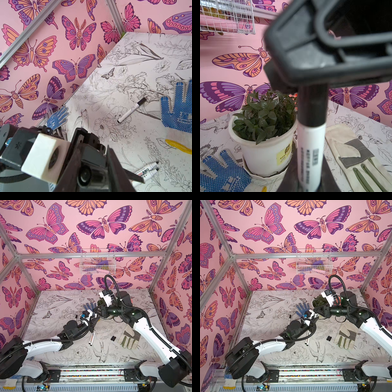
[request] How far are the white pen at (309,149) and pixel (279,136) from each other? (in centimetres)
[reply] approximately 19.9 centimeters
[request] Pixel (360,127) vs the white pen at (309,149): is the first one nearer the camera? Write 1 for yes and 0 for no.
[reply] 0
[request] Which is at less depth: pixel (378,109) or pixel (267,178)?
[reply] pixel (267,178)
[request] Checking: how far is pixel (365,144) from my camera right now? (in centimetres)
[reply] approximately 39.1 centimeters
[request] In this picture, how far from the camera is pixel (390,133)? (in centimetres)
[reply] approximately 43.1 centimeters
